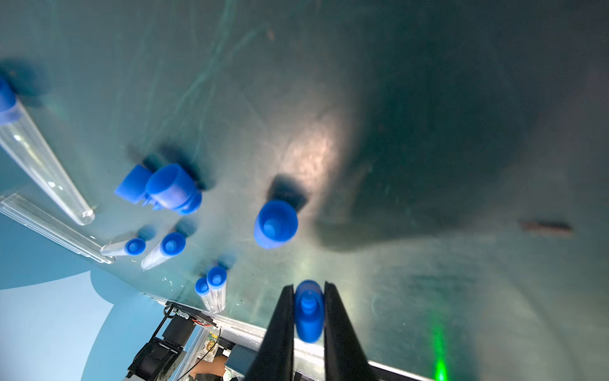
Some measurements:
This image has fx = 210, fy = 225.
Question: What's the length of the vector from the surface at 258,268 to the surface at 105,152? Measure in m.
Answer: They're about 0.110m apart.

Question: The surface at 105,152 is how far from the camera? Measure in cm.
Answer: Estimated at 11.1cm.

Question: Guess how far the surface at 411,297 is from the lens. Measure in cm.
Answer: 10.5cm or so.

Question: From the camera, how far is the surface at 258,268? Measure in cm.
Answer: The camera is 15.5cm from the surface at 258,268.

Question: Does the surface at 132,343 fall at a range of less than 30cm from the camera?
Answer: Nope.

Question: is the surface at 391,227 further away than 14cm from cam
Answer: Nope.

